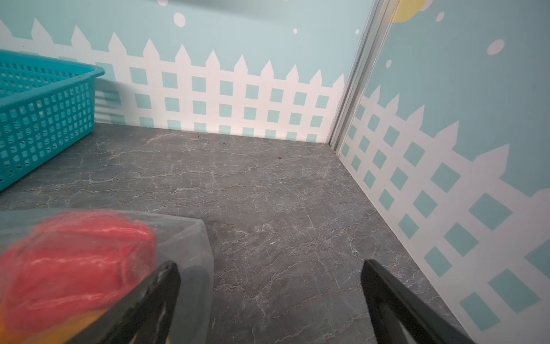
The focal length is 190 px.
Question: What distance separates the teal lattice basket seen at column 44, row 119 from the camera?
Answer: Roughly 0.260 m.

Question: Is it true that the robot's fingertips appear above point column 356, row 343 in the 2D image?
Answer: Yes.

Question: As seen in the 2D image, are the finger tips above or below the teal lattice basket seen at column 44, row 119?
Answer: In the 2D image, the finger tips are below the teal lattice basket seen at column 44, row 119.

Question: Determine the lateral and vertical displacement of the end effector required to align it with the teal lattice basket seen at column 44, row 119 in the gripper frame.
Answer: The move is 0.302 m left and 0.021 m up.

